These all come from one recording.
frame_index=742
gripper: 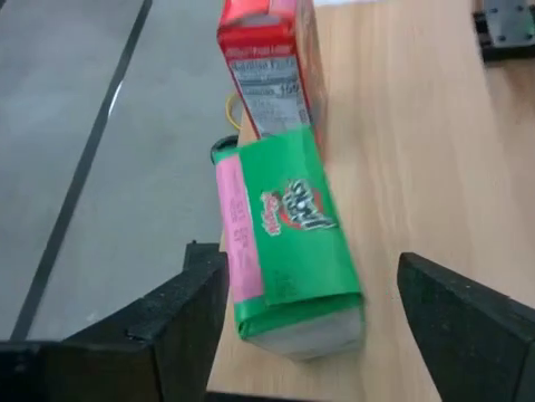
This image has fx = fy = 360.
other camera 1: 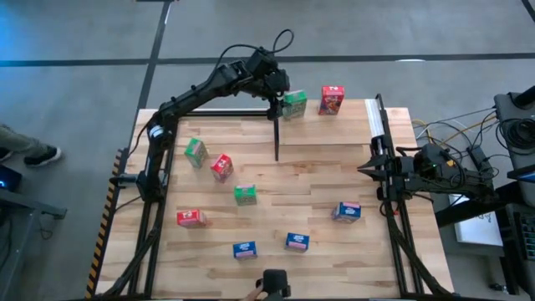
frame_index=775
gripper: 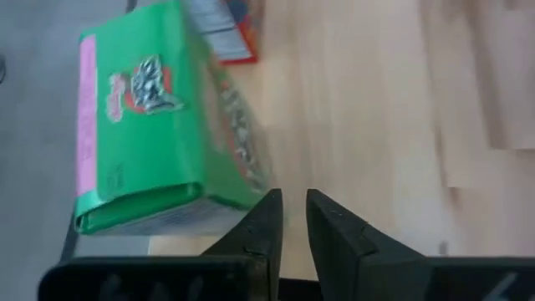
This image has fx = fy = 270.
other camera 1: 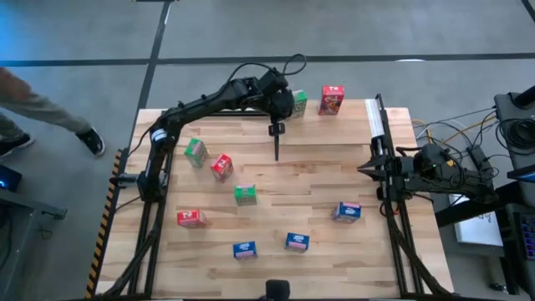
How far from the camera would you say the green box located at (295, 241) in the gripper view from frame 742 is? About 11.6 cm
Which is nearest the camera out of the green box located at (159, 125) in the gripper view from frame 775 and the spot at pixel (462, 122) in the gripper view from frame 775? The green box located at (159, 125) in the gripper view from frame 775
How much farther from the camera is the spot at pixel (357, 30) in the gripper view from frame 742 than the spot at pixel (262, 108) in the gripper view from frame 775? 12.0 cm
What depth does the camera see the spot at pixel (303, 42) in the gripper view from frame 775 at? About 21.9 cm
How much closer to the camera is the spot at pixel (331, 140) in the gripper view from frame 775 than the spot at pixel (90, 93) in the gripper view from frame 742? 175.9 cm
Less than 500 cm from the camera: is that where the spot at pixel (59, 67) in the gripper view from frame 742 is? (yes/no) Yes
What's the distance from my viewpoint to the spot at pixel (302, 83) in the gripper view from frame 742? About 20.0 cm
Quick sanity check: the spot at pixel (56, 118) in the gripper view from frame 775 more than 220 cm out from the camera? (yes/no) No
